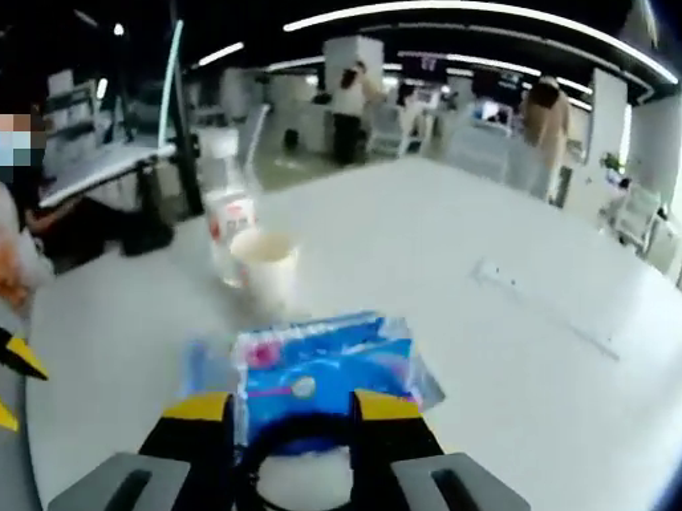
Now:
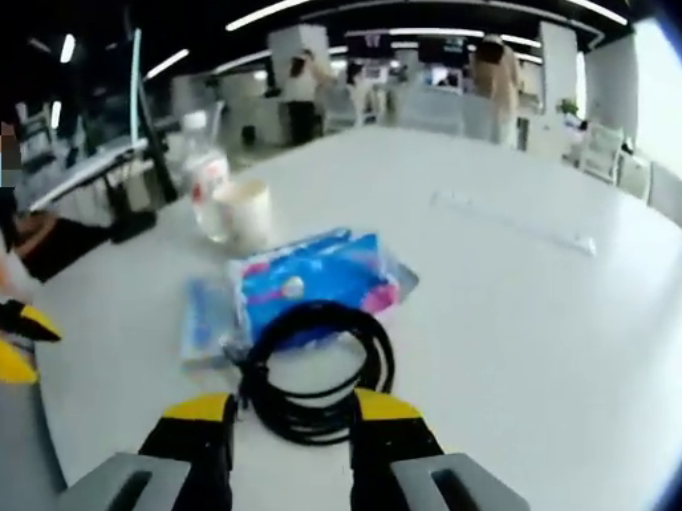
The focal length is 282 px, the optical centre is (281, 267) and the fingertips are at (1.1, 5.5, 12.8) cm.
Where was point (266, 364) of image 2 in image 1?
[257, 473]
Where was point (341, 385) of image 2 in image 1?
[332, 510]
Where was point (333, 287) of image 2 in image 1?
[349, 391]
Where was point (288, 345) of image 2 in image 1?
[284, 452]
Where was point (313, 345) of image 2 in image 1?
[313, 454]
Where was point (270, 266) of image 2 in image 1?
[282, 353]
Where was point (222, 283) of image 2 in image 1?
[227, 352]
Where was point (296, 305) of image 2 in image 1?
[302, 413]
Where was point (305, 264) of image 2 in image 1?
[322, 365]
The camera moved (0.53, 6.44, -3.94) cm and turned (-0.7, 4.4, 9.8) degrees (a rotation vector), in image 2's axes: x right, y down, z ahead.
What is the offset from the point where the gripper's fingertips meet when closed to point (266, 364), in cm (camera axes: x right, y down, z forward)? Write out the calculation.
Same point in image 1: (257, 473)
Lens distortion: too large to triangulate
Depth ≈ 18.4 cm
Right of the camera ≈ -1.1 cm
Down from the camera ≈ 6.6 cm
Offset = (right, down, depth) - fingertips = (-1.1, 6.6, 18.4) - (1.1, 5.5, 12.8) = (-2.2, 1.1, 5.6) cm
Between the fingers? no
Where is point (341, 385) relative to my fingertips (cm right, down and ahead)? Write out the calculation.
Same point in image 1: (332, 510)
Lens distortion: too large to triangulate
Depth ≈ 16.5 cm
Right of the camera ≈ 3.8 cm
Down from the camera ≈ 7.5 cm
Offset = (right, down, depth) - fingertips = (3.8, 7.5, 16.5) - (1.1, 5.5, 12.8) = (2.7, 2.0, 3.7) cm
Between the fingers? no
